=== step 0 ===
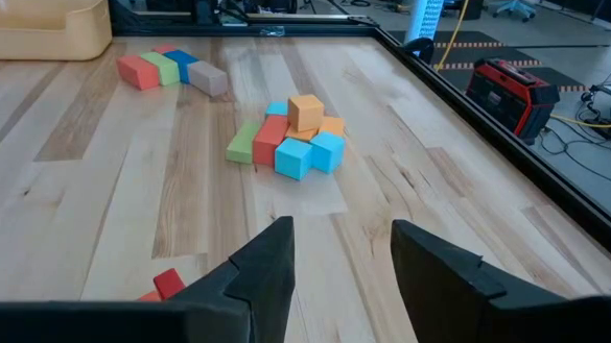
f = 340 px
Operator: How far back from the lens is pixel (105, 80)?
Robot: about 511 millimetres
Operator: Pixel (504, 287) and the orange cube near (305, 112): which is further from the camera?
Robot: the orange cube near (305, 112)
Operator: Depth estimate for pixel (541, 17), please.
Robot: about 4539 millimetres
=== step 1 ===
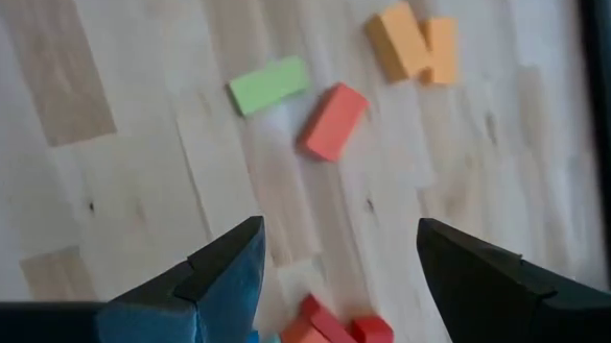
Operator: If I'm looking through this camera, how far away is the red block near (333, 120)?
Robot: about 273 millimetres
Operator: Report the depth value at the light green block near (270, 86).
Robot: about 272 millimetres
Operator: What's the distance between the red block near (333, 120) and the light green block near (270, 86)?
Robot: about 58 millimetres
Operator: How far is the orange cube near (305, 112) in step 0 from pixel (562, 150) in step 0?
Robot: about 2431 millimetres
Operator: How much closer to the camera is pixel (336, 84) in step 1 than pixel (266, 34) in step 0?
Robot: 436 millimetres
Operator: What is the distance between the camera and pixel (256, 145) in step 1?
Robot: about 288 millimetres
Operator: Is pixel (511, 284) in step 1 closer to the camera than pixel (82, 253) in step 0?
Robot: yep
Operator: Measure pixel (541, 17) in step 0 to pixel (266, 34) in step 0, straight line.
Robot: about 5382 millimetres
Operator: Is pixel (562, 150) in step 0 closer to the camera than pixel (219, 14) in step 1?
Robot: nope
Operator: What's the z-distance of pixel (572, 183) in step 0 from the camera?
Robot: about 354 millimetres
